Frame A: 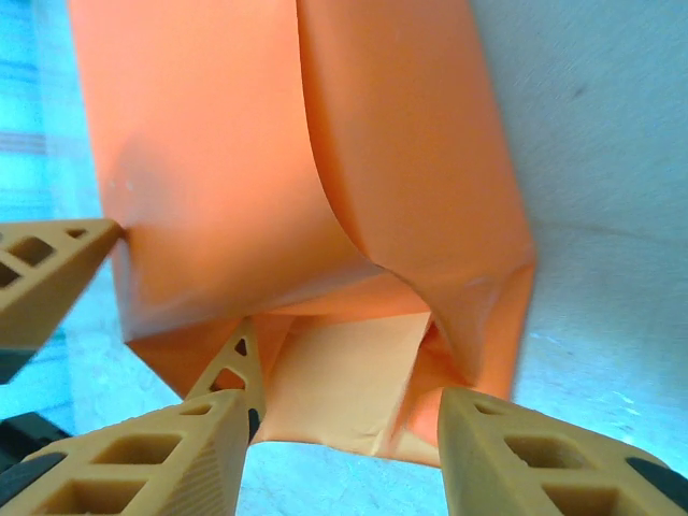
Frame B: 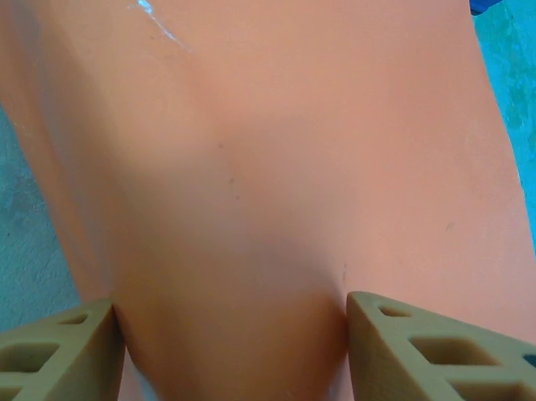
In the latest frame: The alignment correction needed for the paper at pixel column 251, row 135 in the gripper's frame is 0.5 cm right and 4.0 cm up.
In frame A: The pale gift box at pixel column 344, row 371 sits 8.7 cm from the gripper's fingertips.
